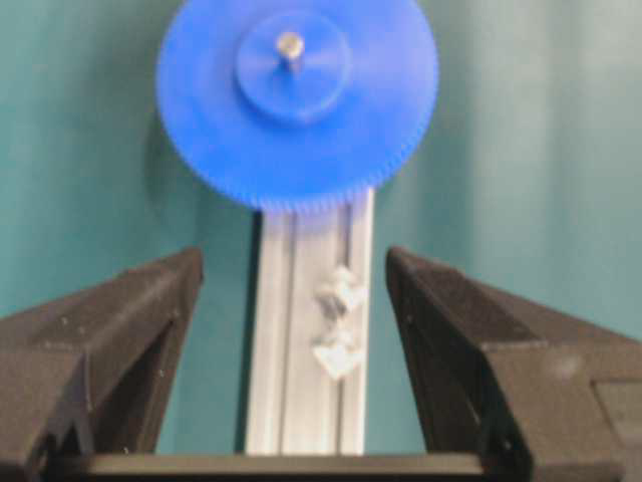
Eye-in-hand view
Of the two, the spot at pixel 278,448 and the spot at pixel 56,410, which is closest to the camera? the spot at pixel 56,410
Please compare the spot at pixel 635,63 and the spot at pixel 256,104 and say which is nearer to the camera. the spot at pixel 256,104
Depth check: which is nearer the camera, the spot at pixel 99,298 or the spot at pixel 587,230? the spot at pixel 99,298
